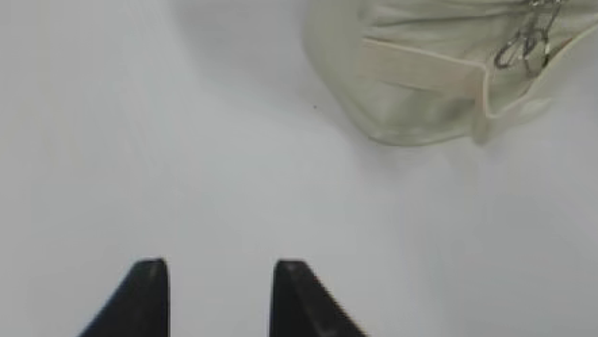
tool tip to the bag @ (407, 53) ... 30.9 centimeters
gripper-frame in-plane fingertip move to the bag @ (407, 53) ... right by 11.6 centimeters / down by 2.7 centimeters
